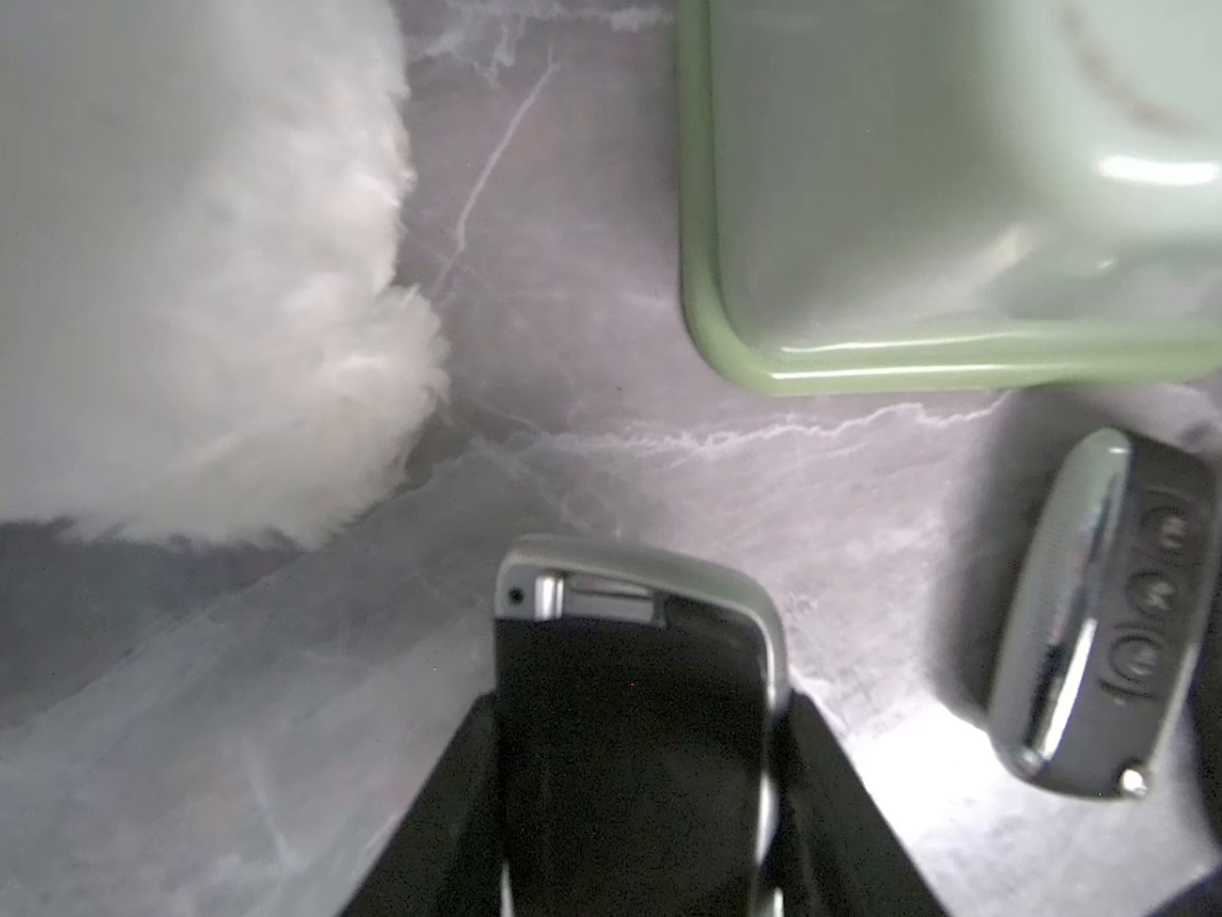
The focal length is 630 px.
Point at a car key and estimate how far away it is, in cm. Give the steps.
Pixel: (1118, 577)
Opposite edges: (1059, 791), (1156, 442)
Span in the image = sqrt((1156 - 1059)^2 + (791 - 442)^2) = 362 px
Real span: about 6.4 cm
Depth = focal length * real span / span in the image = 630 * 6.4 / 362 = 11.1 cm
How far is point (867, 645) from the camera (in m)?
0.132
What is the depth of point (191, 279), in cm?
7.1
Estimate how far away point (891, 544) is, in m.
0.133
